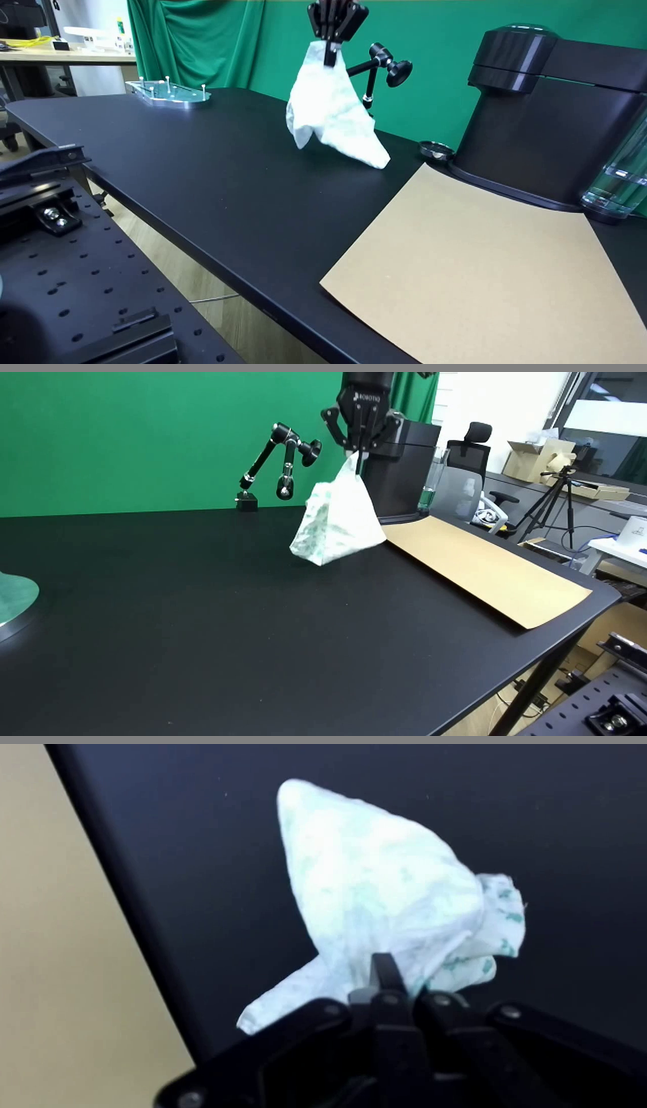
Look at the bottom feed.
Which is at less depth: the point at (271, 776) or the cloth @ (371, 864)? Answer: the cloth @ (371, 864)
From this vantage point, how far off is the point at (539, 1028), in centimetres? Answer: roughly 11.3 centimetres
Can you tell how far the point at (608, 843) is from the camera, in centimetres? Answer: roughly 34.6 centimetres
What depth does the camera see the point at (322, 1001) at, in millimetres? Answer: roughly 121 millimetres
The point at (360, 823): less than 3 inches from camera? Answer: no
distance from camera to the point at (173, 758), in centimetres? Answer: roughly 32.4 centimetres
